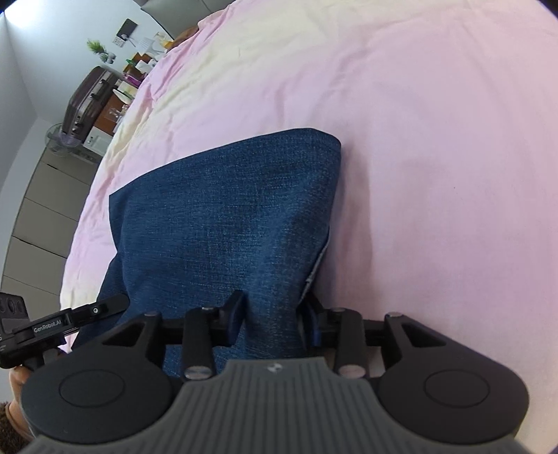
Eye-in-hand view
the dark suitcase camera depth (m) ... 1.185
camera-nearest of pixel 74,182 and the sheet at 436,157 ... sheet at 436,157
